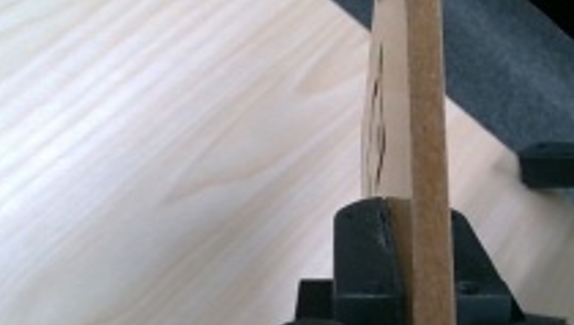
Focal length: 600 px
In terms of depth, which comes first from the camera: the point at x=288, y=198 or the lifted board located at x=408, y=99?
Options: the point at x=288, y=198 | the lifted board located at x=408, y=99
the lifted board located at x=408, y=99
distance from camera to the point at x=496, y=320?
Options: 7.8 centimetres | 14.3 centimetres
7.8 centimetres
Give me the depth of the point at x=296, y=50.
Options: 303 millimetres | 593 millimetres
303 millimetres
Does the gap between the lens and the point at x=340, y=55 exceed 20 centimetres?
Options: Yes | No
Yes
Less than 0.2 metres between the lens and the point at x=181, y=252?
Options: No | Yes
No
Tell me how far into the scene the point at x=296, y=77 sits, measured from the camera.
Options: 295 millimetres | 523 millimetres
295 millimetres
